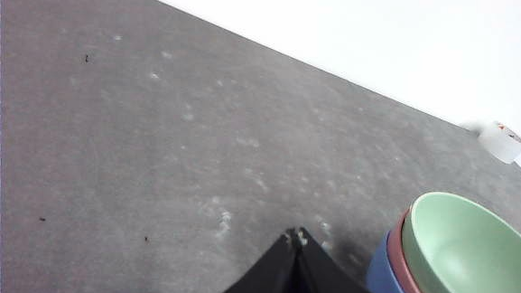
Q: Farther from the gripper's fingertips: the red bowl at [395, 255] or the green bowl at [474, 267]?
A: green bowl
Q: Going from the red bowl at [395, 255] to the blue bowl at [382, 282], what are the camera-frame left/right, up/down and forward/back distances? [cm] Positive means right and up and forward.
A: [-1.0, -2.4, +0.7]
